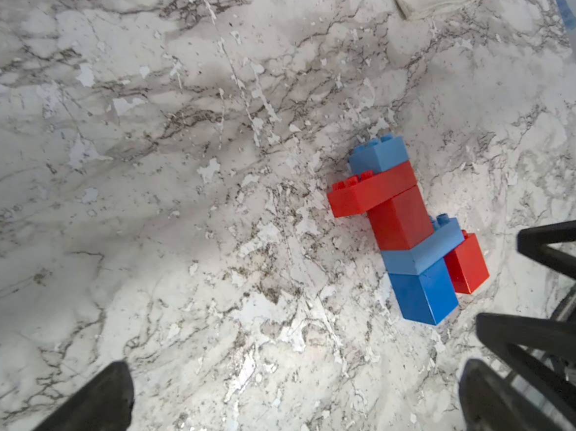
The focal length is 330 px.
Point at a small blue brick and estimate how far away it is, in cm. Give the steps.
Pixel: (376, 157)
Edges: (350, 165), (404, 147)
Size in the image = sqrt((404 - 350)^2 + (165 - 147)^2) = 57 px
True size ≈ 4.3 cm
Distance = focal length * true size / size in the image = 330 * 4.3 / 57 = 24.9 cm
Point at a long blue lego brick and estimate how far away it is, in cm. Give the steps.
Pixel: (412, 261)
Edges: (386, 270), (459, 226)
Size in the image = sqrt((459 - 386)^2 + (270 - 226)^2) = 85 px
True size ≈ 6.7 cm
Distance = focal length * true size / size in the image = 330 * 6.7 / 85 = 26.0 cm
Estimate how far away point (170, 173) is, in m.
0.20
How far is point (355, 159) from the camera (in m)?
0.26
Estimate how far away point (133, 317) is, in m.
0.18
